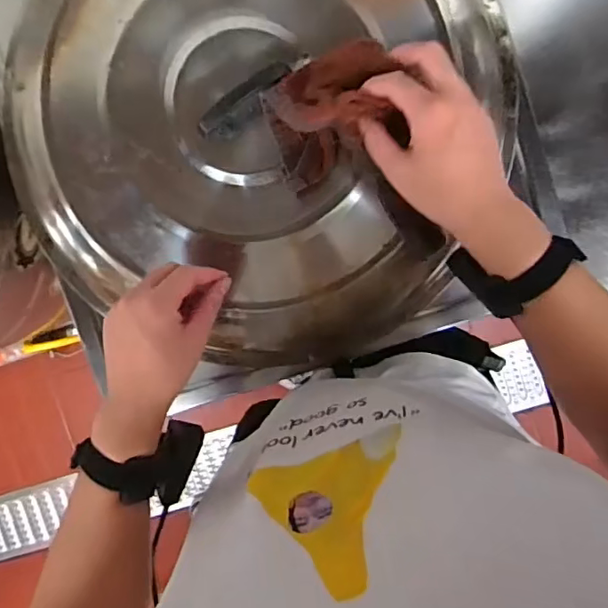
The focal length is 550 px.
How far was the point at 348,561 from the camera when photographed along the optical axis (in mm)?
305

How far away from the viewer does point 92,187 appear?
1.788ft

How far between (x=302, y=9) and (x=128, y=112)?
19.0 centimetres

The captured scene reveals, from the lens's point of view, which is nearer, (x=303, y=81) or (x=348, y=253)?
(x=303, y=81)

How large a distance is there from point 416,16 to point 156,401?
0.422 meters

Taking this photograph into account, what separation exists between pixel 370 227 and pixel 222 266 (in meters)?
0.302

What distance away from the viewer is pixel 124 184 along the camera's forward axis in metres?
0.544

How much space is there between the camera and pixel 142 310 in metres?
0.433

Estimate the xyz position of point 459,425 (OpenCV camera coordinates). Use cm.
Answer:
(11.9, 9.3, 42.3)

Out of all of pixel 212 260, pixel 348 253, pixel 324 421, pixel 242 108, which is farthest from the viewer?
pixel 348 253

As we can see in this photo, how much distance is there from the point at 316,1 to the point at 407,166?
18.7cm

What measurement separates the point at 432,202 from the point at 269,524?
10.24 inches

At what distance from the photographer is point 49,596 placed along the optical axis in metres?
0.421

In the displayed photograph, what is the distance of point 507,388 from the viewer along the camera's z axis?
822mm

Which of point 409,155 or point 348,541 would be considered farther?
point 409,155

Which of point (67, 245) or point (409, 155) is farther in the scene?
point (67, 245)

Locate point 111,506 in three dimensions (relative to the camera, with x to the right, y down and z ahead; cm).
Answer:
(-15.2, 16.0, 43.7)

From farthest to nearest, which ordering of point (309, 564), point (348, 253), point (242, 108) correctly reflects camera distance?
point (348, 253)
point (242, 108)
point (309, 564)

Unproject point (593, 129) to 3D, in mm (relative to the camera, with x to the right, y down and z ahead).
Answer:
(377, -228, 722)

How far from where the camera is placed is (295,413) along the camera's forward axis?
0.509m

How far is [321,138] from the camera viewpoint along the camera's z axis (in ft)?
1.640

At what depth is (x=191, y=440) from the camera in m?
0.502

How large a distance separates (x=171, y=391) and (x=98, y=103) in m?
0.291
